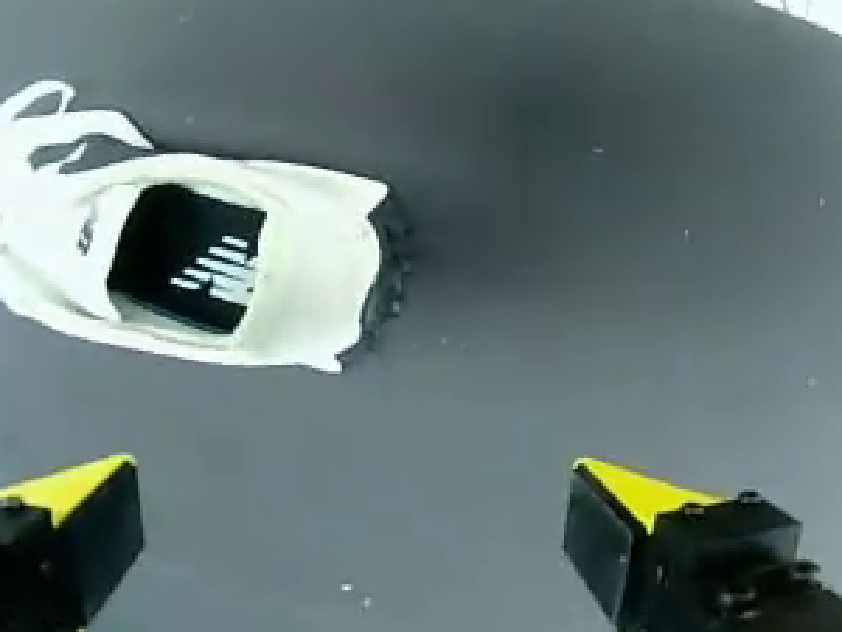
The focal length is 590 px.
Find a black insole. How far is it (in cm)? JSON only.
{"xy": [186, 248], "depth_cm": 24.8}
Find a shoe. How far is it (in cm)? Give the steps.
Location: (82, 192)
Edges: (126, 348), (187, 152)
Size in pixels = sqrt((187 - 126)^2 + (348 - 152)^2) = 205 px
Physical size: about 7.6 cm
Depth = focal length * physical size / size in pixels = 590 * 7.6 / 205 = 21.9 cm
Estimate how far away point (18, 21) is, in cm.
32.5
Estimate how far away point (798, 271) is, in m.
0.24
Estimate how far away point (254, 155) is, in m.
0.29
